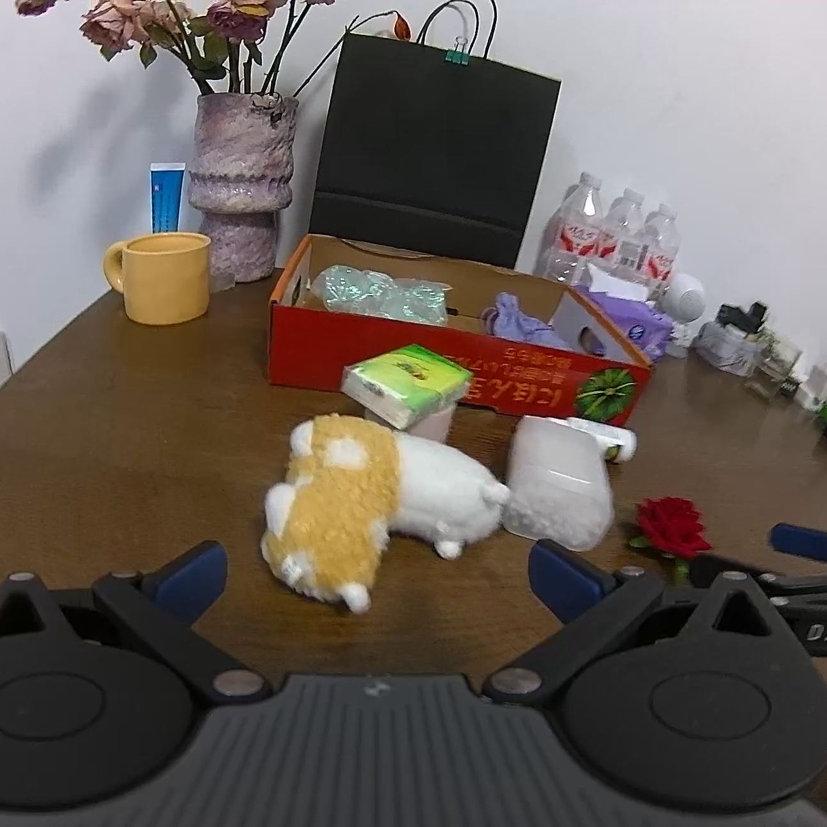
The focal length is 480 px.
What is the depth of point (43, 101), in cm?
46.6
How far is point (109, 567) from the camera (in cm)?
21.2
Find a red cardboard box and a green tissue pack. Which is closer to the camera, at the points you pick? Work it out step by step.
Red cardboard box: pixel (351, 337), depth ≈ 35.0 cm
Green tissue pack: pixel (405, 382), depth ≈ 27.0 cm
Depths: 27.0 < 35.0
Closer to the camera: green tissue pack
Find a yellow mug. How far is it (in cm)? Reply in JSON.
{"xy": [163, 277], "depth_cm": 41.1}
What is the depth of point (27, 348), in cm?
71.1
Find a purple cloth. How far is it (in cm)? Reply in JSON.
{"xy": [516, 324], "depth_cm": 51.5}
